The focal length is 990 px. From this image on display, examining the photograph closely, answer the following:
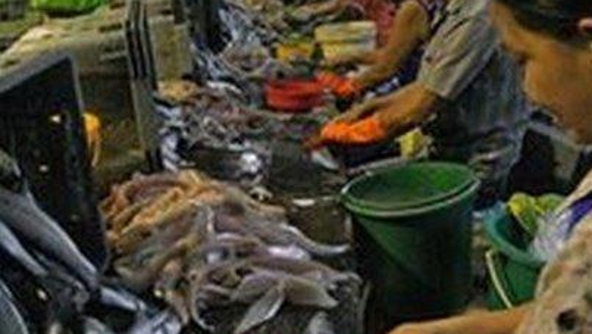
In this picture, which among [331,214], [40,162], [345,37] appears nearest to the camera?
[40,162]

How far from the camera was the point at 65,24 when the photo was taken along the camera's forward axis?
4408 mm

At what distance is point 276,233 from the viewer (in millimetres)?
3390

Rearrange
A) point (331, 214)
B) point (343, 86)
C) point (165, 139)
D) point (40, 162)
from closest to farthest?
point (40, 162) < point (331, 214) < point (165, 139) < point (343, 86)

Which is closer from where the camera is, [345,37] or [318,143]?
[318,143]

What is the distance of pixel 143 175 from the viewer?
3.97 m

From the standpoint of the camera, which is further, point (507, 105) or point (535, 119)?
point (535, 119)

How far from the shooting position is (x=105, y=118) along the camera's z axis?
4.10 metres

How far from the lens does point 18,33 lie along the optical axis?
7584 millimetres

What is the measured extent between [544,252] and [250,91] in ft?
11.9

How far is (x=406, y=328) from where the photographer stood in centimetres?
245

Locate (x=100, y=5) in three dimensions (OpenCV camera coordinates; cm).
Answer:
(-112, -93, 565)

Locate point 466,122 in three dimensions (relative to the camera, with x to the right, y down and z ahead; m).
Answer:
(0.76, -0.20, 4.42)

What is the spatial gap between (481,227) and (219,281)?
1493 mm

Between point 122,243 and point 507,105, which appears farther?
point 507,105

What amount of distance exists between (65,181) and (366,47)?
217 inches

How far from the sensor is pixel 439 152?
4.63 metres

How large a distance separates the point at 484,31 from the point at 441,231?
1112 mm

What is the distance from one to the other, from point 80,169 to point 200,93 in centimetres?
266

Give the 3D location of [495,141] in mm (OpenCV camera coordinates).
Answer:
(897, -112, 4473)

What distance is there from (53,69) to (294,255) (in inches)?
38.1

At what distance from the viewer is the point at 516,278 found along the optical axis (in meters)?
3.17

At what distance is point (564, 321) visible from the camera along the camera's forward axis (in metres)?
1.39
